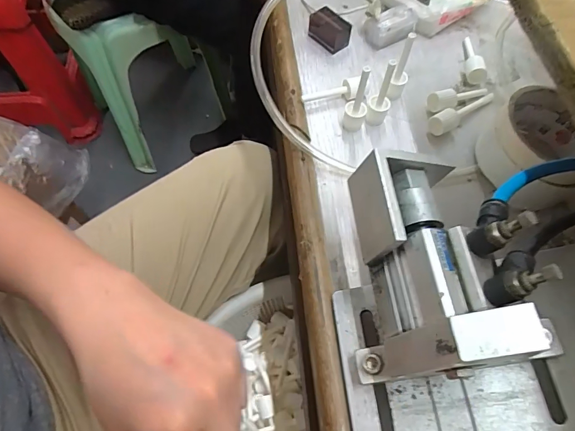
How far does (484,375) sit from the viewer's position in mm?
223

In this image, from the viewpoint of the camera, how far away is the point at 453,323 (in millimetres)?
178

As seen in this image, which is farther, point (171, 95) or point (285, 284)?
point (171, 95)

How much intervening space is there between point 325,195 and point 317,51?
0.170m

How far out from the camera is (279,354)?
18.16 inches

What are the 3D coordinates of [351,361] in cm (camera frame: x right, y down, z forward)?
(4.1, 9.4, 25.0)

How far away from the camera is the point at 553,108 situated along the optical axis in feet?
1.085

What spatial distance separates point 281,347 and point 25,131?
1.858 feet

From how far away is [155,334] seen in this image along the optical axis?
0.210 metres

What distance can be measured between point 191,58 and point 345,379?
134.0 cm

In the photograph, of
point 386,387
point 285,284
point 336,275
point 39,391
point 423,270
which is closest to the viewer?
point 423,270

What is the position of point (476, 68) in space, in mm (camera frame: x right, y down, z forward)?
(181, -140, 376)

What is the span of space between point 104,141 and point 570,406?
129.1 cm

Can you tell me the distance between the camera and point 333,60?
403 millimetres

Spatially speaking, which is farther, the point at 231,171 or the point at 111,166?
the point at 111,166

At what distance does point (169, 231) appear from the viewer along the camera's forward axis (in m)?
0.407

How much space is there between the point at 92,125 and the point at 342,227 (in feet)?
3.706

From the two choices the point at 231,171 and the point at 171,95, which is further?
the point at 171,95

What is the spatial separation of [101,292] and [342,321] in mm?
149

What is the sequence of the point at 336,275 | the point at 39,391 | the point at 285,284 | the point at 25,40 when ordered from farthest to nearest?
the point at 25,40 > the point at 285,284 > the point at 39,391 > the point at 336,275

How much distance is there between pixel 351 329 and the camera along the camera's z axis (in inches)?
10.17

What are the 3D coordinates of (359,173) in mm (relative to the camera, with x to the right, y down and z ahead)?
(46, -27, 253)

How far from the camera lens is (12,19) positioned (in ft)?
3.084
